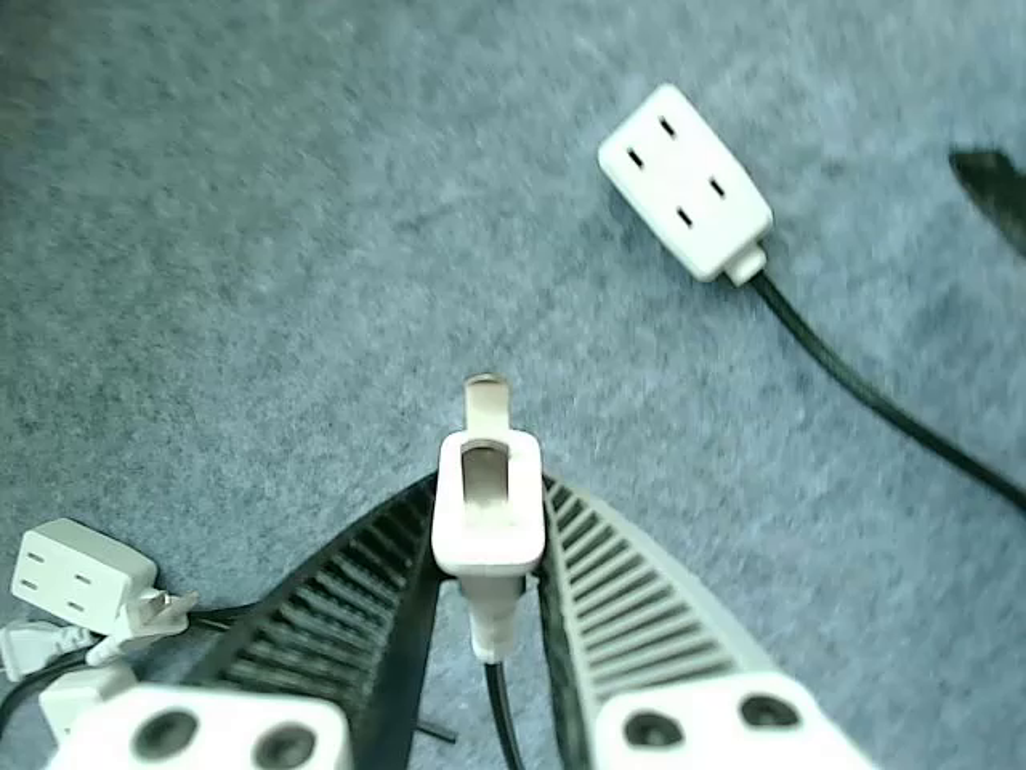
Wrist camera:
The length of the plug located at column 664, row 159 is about 2.4 inches.
